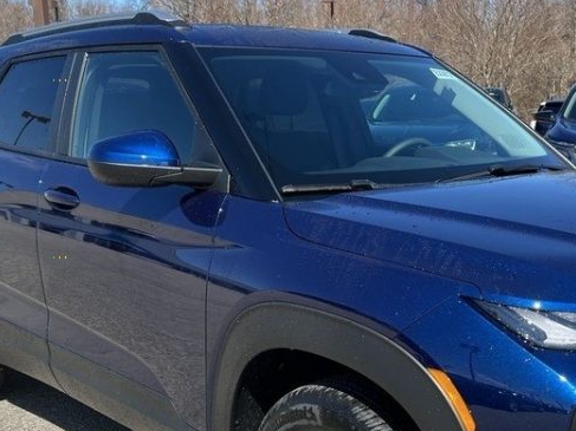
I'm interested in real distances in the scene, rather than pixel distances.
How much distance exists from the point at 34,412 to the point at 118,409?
4.89 feet

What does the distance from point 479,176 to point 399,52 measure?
1006mm

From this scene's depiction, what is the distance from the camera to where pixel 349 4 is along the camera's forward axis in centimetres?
3203

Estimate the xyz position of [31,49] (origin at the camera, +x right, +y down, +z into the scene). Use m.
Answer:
(-1.15, -0.75, 4.21)

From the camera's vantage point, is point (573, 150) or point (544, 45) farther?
point (544, 45)

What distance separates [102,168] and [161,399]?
812mm

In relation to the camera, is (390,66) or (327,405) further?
(390,66)

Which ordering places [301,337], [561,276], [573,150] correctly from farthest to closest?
[573,150] > [301,337] > [561,276]

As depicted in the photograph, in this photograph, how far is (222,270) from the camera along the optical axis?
2.71 m

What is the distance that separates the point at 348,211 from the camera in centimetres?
255

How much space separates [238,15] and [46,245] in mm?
24979

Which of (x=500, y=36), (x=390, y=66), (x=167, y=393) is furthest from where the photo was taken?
(x=500, y=36)

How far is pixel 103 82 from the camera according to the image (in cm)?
362

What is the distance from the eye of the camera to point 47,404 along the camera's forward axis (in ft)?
15.5

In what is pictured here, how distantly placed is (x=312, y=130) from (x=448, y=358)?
4.25 ft

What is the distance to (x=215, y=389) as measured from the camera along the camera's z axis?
9.10 ft

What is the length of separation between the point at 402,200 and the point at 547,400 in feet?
3.01

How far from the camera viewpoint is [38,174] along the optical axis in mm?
3719

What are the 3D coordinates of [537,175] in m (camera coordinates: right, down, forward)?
(0.92, -0.15, 3.20)

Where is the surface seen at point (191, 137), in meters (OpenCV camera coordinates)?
(-0.32, -0.26, 3.06)

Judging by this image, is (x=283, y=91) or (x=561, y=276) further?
(x=283, y=91)

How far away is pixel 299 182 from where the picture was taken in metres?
2.80

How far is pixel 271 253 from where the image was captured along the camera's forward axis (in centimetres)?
257
